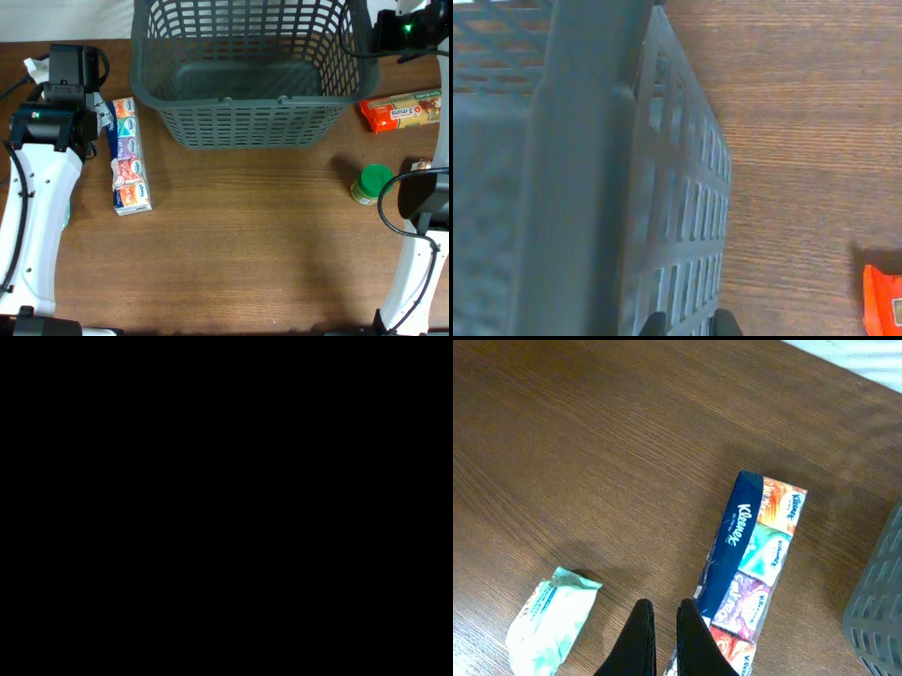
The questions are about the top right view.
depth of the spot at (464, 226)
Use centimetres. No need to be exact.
39 centimetres
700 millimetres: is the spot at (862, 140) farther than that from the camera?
nope
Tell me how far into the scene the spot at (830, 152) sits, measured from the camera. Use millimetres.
326 millimetres
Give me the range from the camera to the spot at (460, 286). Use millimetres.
383 millimetres
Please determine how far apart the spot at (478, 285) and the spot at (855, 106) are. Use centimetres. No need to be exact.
33 centimetres
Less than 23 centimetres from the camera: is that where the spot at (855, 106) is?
nope
